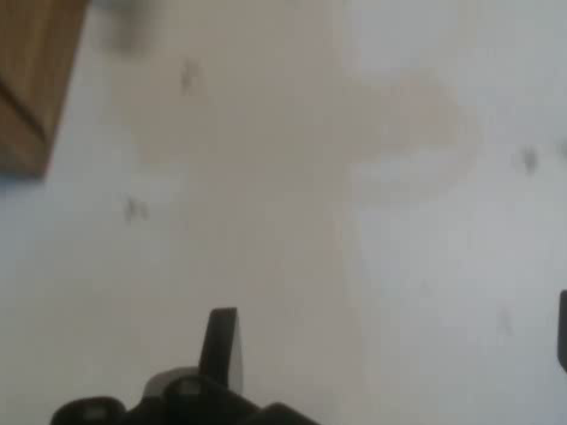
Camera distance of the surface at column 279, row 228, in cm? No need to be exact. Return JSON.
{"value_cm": 36}
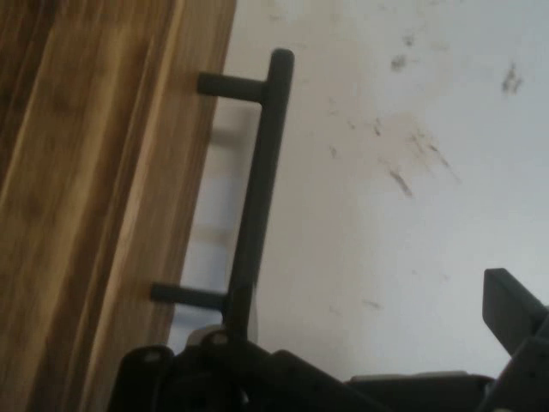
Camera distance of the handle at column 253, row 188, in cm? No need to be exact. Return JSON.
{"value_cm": 29}
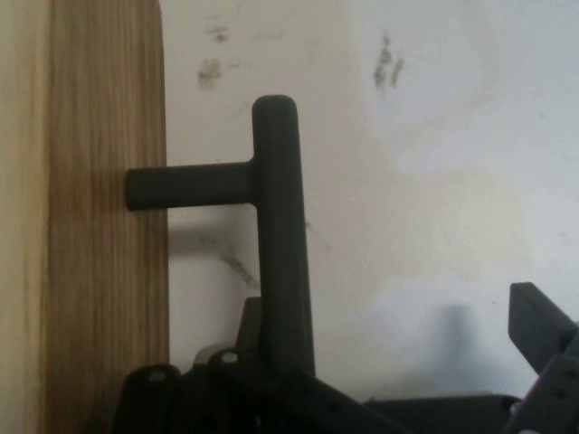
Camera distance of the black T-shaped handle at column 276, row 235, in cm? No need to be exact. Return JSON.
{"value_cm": 15}
